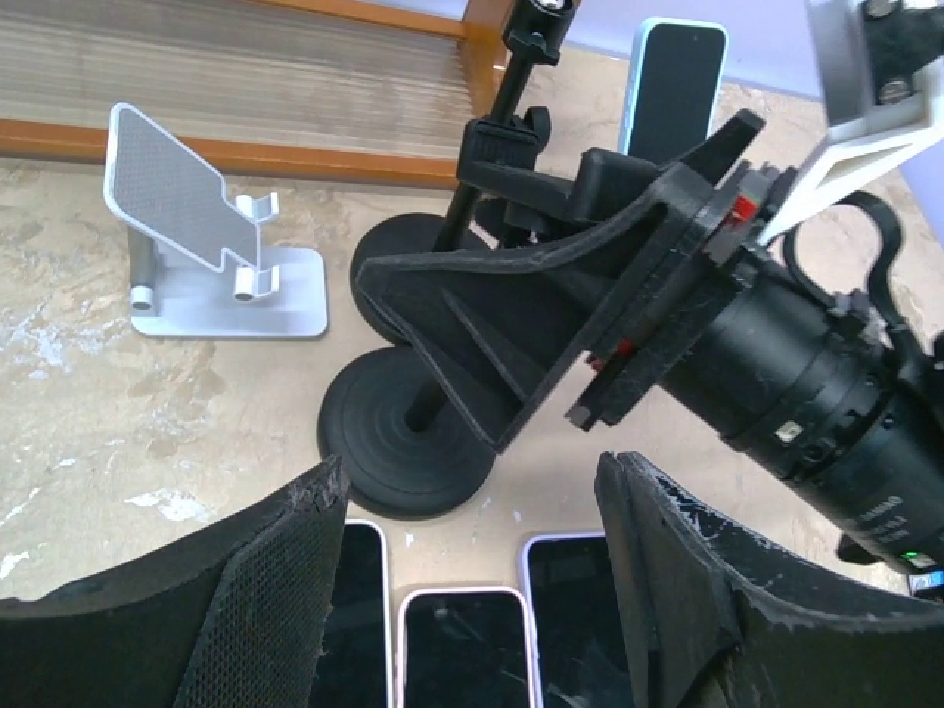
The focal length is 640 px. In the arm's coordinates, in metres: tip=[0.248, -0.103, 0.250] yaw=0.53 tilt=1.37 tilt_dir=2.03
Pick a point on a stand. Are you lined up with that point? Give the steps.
Stand: pixel (201, 295)
Spot straight below the gripper: (346, 614)
Error right in the picture: about -0.113 m
Error up in the picture: about 0.174 m
Picture right, in the arm's axes = (cos(yaw), sin(yaw)) = (cos(0.53), sin(0.53)) = (0.863, 0.506)
Picture up, in the arm's axes = (-sin(yaw), cos(yaw)) = (-0.506, 0.863)
Move = error right * picture right + error up * picture up = -0.113 * (0.863, 0.506) + 0.174 * (-0.506, 0.863) = (-0.186, 0.093) m
Target = tip + move = (0.248, -0.103) + (-0.186, 0.093) = (0.062, -0.010) m
Length of the move = sqrt((-0.186)^2 + 0.093^2) = 0.208 m
Lined up (within 0.02 m)? 0.208 >= 0.02, so no
